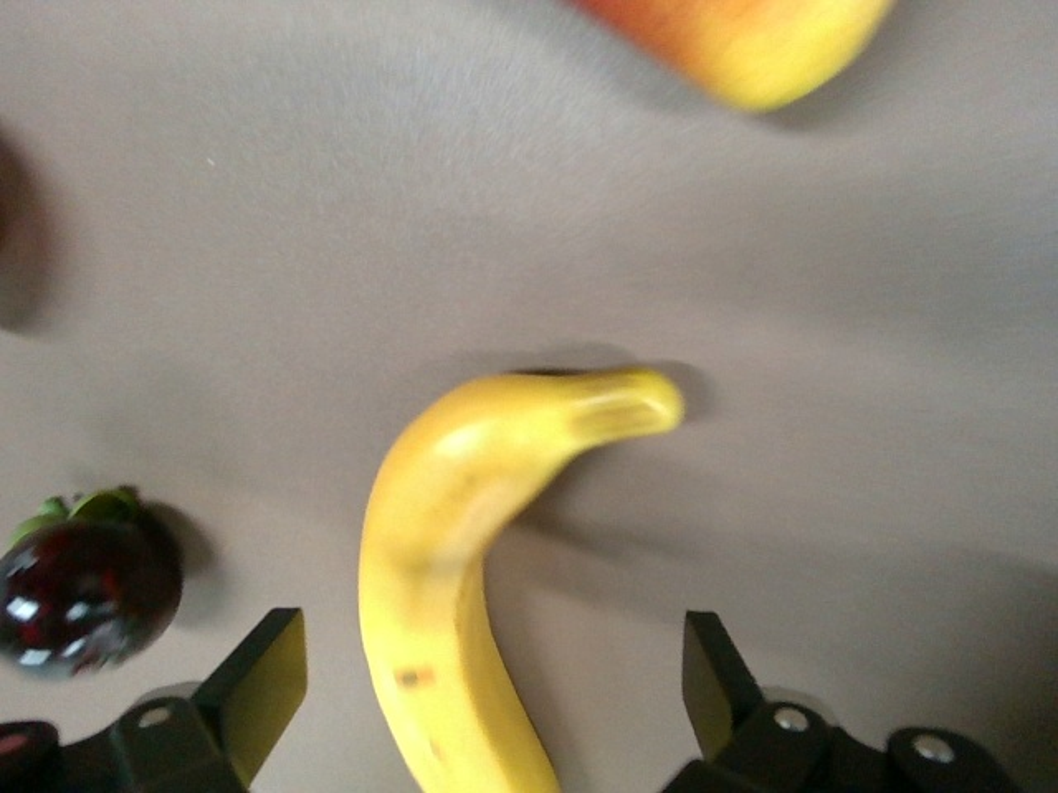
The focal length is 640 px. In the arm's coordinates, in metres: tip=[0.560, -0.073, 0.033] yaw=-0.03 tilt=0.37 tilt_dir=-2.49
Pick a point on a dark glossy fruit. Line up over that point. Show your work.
Dark glossy fruit: pixel (83, 585)
Where the gripper would land: (541, 556)
Error right in the image ≈ -0.151 m
Error up in the image ≈ -0.013 m
Image right, in the arm's axes = (cos(yaw), sin(yaw)) = (cos(-0.03), sin(-0.03)) = (1.000, -0.030)
Image up, in the arm's axes = (-sin(yaw), cos(yaw)) = (0.030, 1.000)
Move = error right * image right + error up * image up = -0.151 * (1.000, -0.030) + (-0.013) * (0.030, 1.000) = (-0.151, -0.008) m
New position = tip + move = (0.560, -0.073) + (-0.151, -0.008) = (0.409, -0.081) m
Distance to move = sqrt((-0.151)^2 + (-0.008)^2) = 0.151 m
Lined up before the move (within 0.02 m)? 0.151 >= 0.02, so no
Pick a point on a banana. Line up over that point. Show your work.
Banana: pixel (448, 547)
Where the gripper would land: (541, 556)
Error right in the image ≈ -0.015 m
Error up in the image ≈ 0.022 m
Image right, in the arm's axes = (cos(yaw), sin(yaw)) = (cos(-0.03), sin(-0.03)) = (1.000, -0.030)
Image up, in the arm's axes = (-sin(yaw), cos(yaw)) = (0.030, 1.000)
Move = error right * image right + error up * image up = -0.015 * (1.000, -0.030) + 0.022 * (0.030, 1.000) = (-0.014, 0.022) m
New position = tip + move = (0.560, -0.073) + (-0.014, 0.022) = (0.546, -0.051) m
Distance to move = sqrt((-0.014)^2 + 0.022^2) = 0.026 m
Lined up before the move (within 0.02 m)? 0.026 >= 0.02, so no
